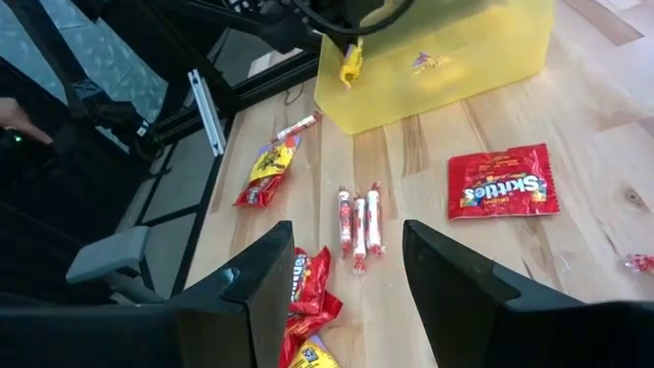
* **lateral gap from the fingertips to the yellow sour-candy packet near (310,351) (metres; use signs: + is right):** -0.024
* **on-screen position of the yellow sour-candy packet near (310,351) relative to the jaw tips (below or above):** below
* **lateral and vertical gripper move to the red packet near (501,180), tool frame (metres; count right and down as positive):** (0.142, 0.044)
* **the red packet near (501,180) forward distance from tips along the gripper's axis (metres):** 0.176
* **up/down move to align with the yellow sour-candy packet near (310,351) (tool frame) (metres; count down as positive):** 0.168
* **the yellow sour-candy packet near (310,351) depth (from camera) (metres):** 0.271
